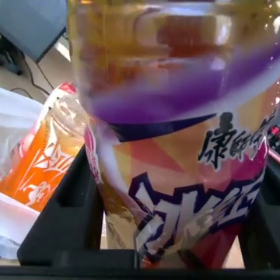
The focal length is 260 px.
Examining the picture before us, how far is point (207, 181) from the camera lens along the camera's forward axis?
0.228 feet

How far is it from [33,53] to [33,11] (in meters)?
0.108

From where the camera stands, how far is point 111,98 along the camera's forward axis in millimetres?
63

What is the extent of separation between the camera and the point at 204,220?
0.077 metres

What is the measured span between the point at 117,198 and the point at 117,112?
29mm

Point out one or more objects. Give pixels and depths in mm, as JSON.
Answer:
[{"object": "tea bottle", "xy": [183, 125], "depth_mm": 62}]

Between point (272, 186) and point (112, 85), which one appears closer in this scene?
point (112, 85)

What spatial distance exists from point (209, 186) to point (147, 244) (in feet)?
0.101

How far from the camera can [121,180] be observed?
74mm

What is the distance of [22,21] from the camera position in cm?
66.2

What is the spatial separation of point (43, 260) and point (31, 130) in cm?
37.5

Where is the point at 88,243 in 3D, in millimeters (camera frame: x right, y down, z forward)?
(-14, 29, 72)

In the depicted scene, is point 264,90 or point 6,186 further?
point 6,186

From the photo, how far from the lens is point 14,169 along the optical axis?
0.326 metres

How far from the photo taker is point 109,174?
7.6 centimetres

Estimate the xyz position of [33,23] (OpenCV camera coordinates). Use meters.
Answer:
(-0.274, -0.299, 0.662)

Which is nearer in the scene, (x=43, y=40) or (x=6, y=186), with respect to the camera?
(x=6, y=186)

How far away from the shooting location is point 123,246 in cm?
9.4
